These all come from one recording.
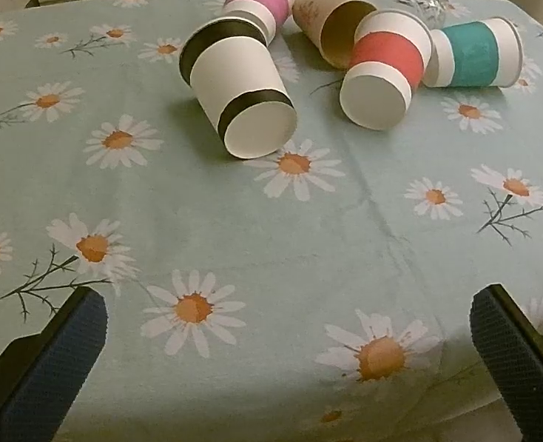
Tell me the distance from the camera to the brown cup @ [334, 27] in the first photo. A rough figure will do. Around 390 mm.
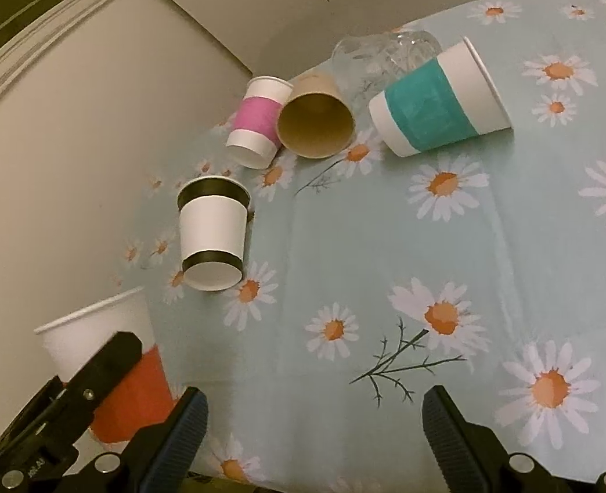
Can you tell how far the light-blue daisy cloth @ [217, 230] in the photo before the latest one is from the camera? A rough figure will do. Around 279 mm.
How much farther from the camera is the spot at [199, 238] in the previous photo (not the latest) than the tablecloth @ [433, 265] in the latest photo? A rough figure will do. 63 mm.
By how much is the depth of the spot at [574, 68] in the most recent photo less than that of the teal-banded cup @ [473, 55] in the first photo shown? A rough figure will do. 157 mm.
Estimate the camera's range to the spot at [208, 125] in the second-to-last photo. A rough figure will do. Around 347 mm.
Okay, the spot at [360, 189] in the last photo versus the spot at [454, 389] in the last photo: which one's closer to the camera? The spot at [454, 389] in the last photo.
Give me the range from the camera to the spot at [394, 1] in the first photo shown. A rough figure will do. Around 403 mm.
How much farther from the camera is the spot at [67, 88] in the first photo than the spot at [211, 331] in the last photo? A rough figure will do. 60 mm.
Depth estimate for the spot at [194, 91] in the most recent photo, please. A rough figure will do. Around 1256 mm.
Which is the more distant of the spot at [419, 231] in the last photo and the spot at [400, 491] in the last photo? The spot at [419, 231] in the last photo.
